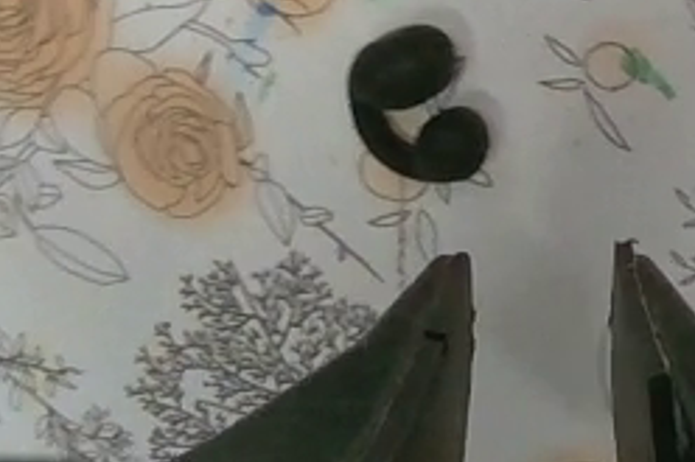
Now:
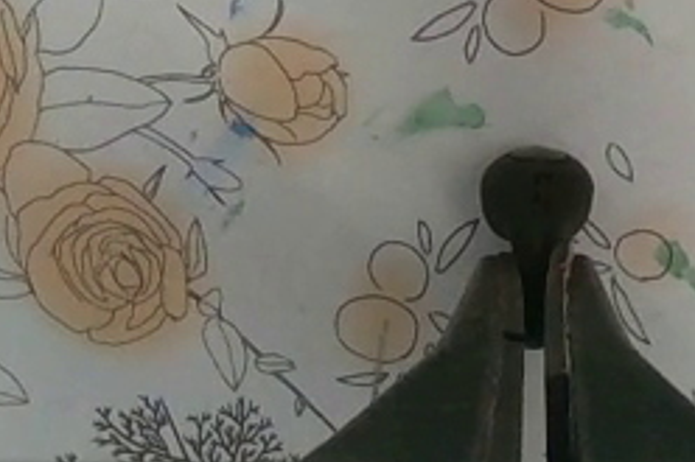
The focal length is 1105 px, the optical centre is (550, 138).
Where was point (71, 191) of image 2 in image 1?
[142, 87]
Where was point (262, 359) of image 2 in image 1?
[305, 213]
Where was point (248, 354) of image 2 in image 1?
[293, 210]
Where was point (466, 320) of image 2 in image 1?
on the gripper
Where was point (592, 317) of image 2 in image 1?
on the gripper
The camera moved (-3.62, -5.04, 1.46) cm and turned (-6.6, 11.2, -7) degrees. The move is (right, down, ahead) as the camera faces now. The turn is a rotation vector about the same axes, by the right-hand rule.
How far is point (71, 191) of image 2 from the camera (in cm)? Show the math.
In image 1: (142, 87)
Lens distortion: small
With the camera's turn undone = (142, 87) rotated by (6.6, -11.2, 7) degrees = (-116, -123)
Disparity in y = -123 - 191 = -314 px
Pixels from centre = -123 - 138 = -261 px
Depth = (focal length · move down - pixels from centre · move ahead) / disparity = (1105 · (-5.04) - (-261) · 1.46) / (-314) = (-5569.2 - (-381.06)) / (-314) = -5188.14 / (-314) = 16.5 cm
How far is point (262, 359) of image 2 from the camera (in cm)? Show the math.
In image 1: (305, 213)
Lens distortion: small
With the camera's turn undone = (305, 213) rotated by (6.6, -11.2, 7) degrees = (65, 40)
Disparity in y = 40 - 359 = -319 px
Pixels from centre = 40 - 138 = -98 px
Depth = (focal length · move down - pixels from centre · move ahead) / disparity = (1105 · (-5.04) - (-98) · 1.46) / (-319) = (-5569.2 - (-143.08)) / (-319) = -5426.12 / (-319) = 17.0 cm
